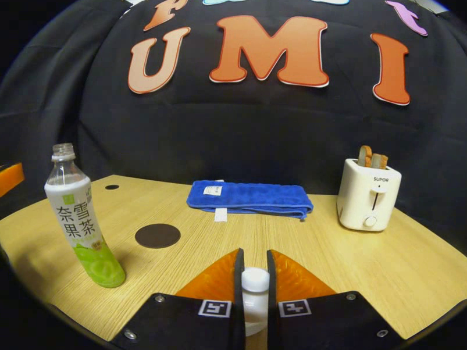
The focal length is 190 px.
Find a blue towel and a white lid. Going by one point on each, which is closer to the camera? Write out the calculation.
Blue towel: at (247, 198), depth ≈ 54.6 cm
White lid: at (255, 277), depth ≈ 10.4 cm
Compare the depths: 10.4 < 54.6
Closer to the camera: white lid
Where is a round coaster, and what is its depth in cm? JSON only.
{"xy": [156, 236], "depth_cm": 33.1}
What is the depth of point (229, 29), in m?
0.497
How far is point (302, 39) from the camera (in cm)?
47.1
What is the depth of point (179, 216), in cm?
44.3
